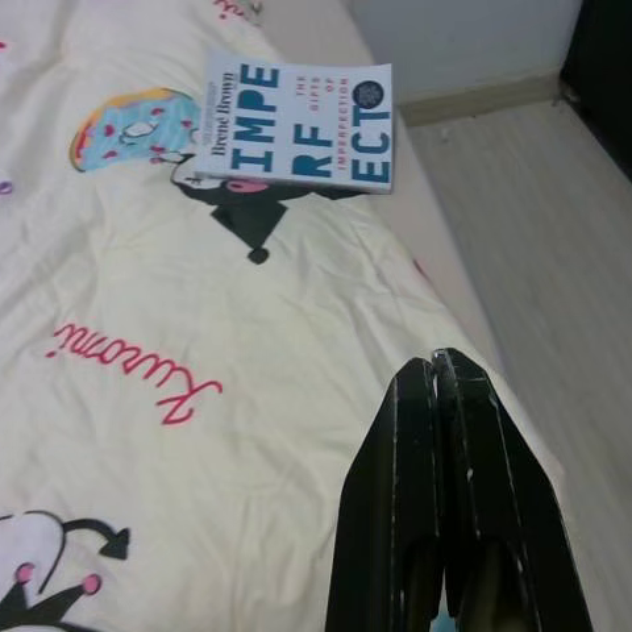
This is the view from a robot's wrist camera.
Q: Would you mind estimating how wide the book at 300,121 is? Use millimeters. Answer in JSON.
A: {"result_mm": 195}
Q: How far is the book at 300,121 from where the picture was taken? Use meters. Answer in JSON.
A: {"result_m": 0.561}
